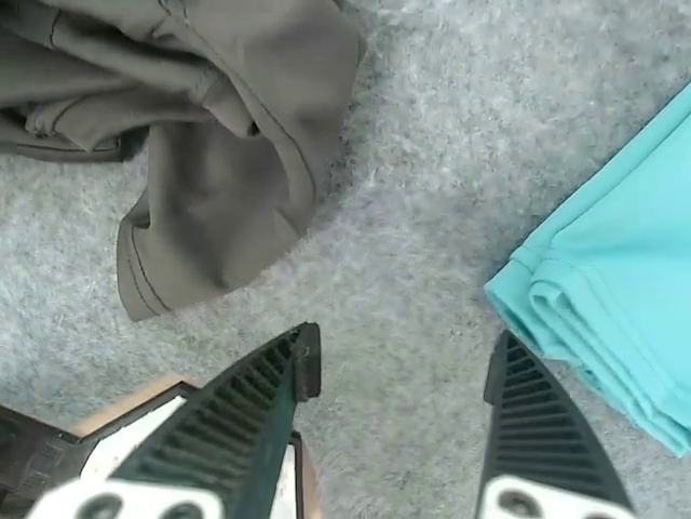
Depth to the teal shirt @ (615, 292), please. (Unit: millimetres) Its depth is about 216 millimetres.
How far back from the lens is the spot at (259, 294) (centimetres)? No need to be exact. Its depth is about 23 centimetres.
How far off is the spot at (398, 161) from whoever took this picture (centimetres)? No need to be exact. Maybe 22 centimetres.
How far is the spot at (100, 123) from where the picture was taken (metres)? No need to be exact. The spot at (100, 123) sits about 0.20 metres away.
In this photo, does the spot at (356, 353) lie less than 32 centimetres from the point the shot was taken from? yes
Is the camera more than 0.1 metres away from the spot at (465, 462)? yes
